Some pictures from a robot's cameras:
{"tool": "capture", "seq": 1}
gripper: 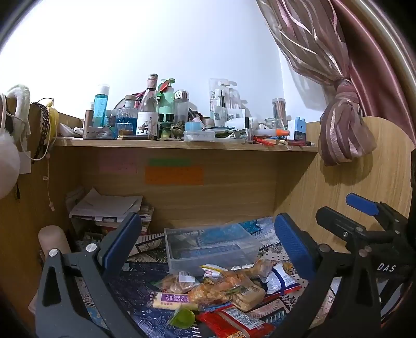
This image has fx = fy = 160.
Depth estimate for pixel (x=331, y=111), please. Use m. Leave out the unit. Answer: 0.261
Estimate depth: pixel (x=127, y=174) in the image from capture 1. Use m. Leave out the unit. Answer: 0.500
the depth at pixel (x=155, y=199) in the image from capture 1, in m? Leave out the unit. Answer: 0.533
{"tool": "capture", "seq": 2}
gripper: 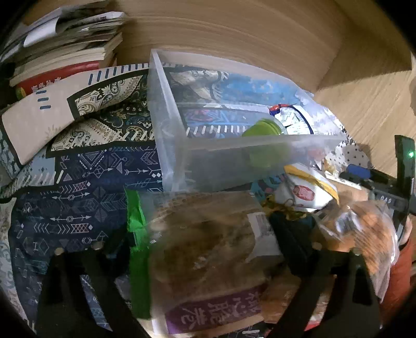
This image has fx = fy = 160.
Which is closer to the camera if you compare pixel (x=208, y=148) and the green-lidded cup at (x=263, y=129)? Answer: pixel (x=208, y=148)
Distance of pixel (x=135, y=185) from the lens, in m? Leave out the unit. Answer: 0.125
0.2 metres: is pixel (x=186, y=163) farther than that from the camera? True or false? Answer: false
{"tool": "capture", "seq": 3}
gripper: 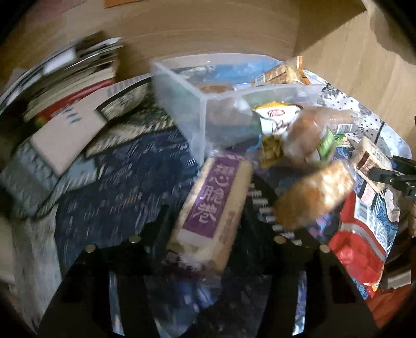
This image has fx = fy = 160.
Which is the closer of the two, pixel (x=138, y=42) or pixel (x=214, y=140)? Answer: pixel (x=214, y=140)
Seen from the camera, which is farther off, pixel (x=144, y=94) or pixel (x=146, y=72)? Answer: pixel (x=146, y=72)
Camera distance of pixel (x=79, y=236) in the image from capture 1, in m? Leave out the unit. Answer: 0.358
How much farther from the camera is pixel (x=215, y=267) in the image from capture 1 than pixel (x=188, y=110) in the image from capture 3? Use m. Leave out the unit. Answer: 0.170
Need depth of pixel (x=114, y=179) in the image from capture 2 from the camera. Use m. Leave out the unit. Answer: 0.121
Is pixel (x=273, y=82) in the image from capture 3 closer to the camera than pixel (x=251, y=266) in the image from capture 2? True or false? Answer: false
